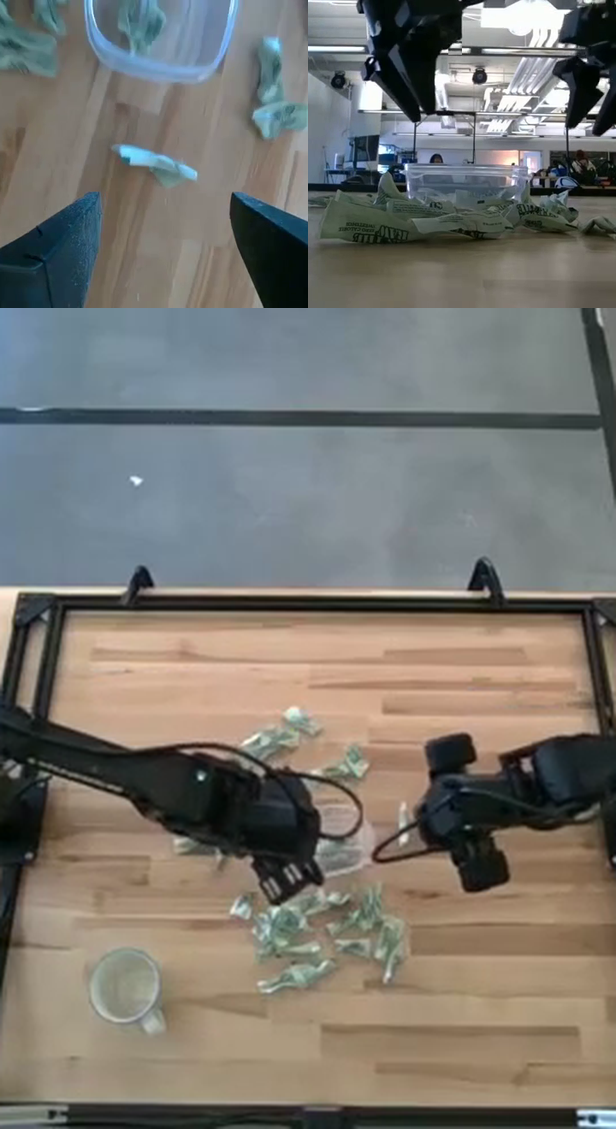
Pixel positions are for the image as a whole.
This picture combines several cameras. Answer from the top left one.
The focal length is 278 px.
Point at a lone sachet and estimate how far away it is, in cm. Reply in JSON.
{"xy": [156, 164], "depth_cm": 19.5}
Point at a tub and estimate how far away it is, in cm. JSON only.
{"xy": [159, 43], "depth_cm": 21.5}
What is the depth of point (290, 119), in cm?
24.1
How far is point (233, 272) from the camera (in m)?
0.227
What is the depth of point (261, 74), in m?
0.240
